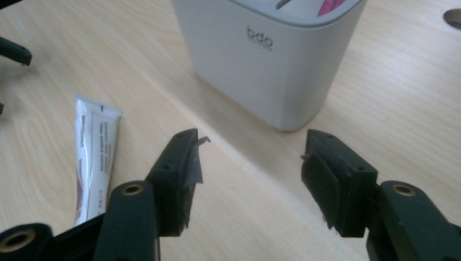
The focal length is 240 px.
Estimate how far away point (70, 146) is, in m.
0.232
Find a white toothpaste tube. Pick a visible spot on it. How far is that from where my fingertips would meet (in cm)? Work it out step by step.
Where the fingertips would meet: pixel (248, 144), depth ≈ 11.2 cm
White toothpaste tube: pixel (98, 116), depth ≈ 21.5 cm
Forward = object depth − fingertip depth = 21.5 − 11.2 = 10.3 cm
Right of the fingertips ≈ -12.9 cm
Down from the fingertips ≈ -1.9 cm
Total distance = √(forward² + right² + down²) = √(10.3² + (-12.9)² + (-1.9)²) = 16.6 cm
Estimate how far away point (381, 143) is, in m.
0.208
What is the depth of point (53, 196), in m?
0.206
